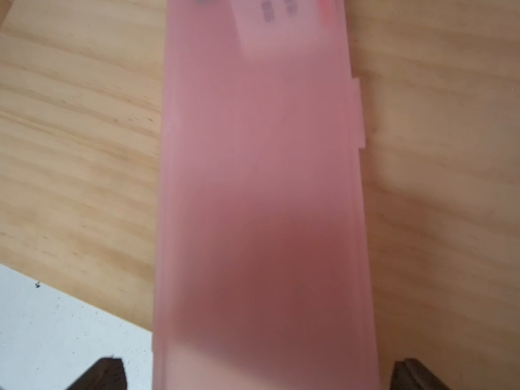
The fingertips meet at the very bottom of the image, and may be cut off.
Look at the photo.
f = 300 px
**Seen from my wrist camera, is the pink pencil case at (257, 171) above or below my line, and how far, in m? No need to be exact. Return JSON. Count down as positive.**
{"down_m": -0.05}

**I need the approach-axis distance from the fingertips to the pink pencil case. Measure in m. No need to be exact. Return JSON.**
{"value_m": 0.04}

